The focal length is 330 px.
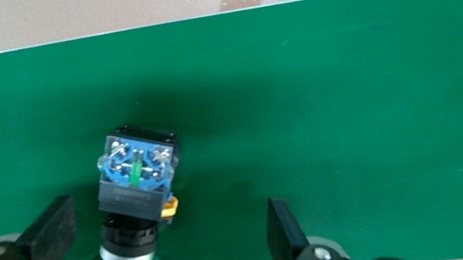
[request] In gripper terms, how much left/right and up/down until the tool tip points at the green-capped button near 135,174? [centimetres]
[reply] 1.8 cm to the left / 1.9 cm up
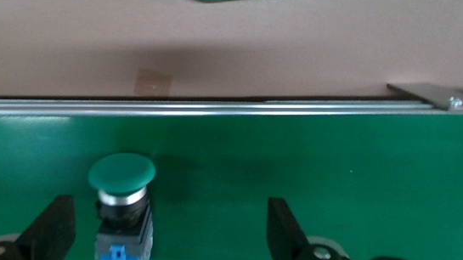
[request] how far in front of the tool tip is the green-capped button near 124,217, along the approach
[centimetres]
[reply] around 3.4 cm
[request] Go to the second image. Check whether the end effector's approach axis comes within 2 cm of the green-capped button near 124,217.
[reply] no
